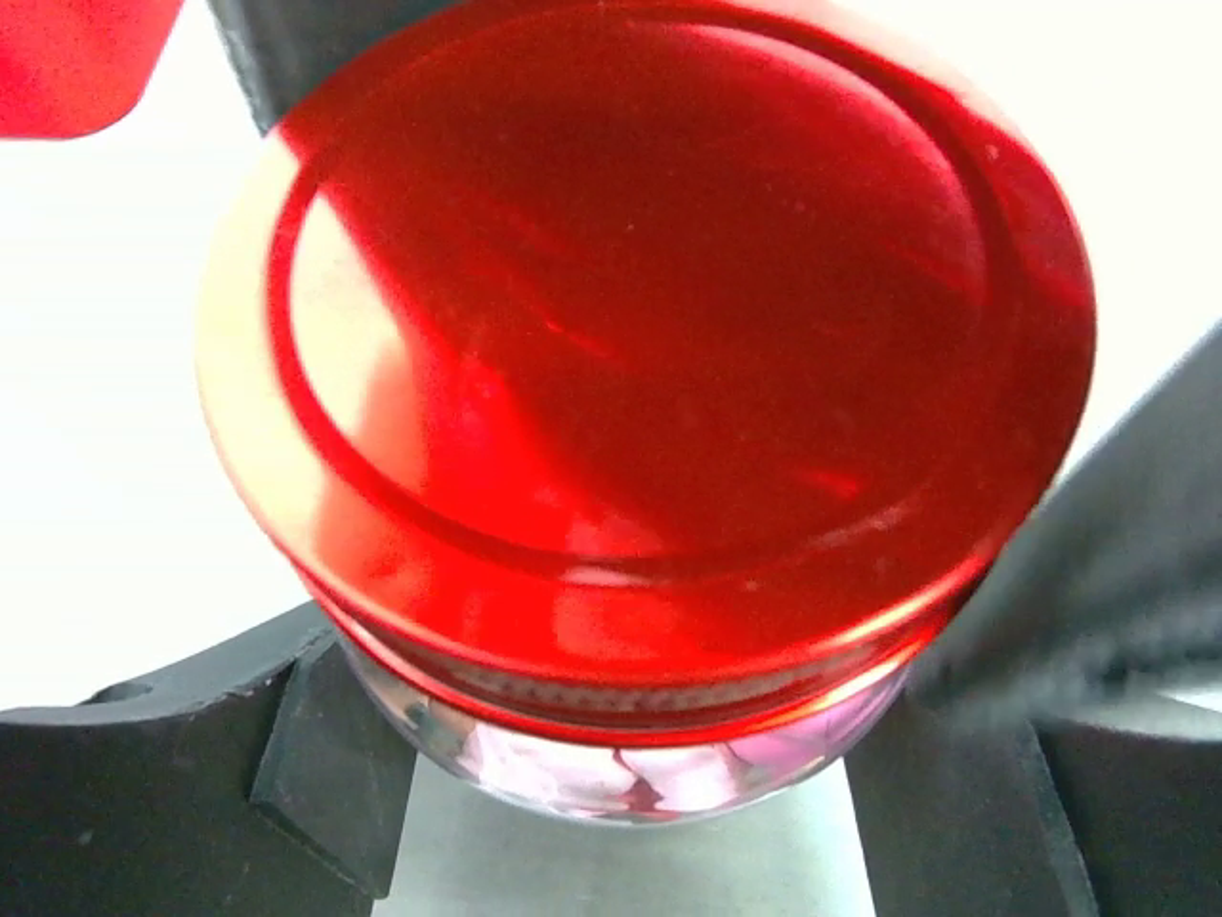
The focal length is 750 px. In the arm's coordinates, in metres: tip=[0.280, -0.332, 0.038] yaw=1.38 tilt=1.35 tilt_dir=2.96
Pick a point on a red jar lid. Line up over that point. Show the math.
Red jar lid: at (646, 339)
Spot straight below the gripper: (625, 555)
Error right in the picture ≈ 0.005 m
Error up in the picture ≈ -0.018 m, ignoring height (the point only appears above the landing spot because of the viewpoint)
Picture right, in the arm's axes = (cos(yaw), sin(yaw)) = (cos(1.38), sin(1.38)) = (0.190, 0.982)
Picture up, in the arm's axes = (-sin(yaw), cos(yaw)) = (-0.982, 0.190)
Move = error right · picture right + error up · picture up = 0.005 · (0.190, 0.982) + (-0.018) · (-0.982, 0.190) = (0.019, 0.001) m
Goal = tip + move = (0.280, -0.332) + (0.019, 0.001) = (0.299, -0.331) m
Length of the move = √(0.019² + 0.001²) = 0.019 m
Lined up before moving (within 0.02 m)? 0.019 < 0.02, so yes
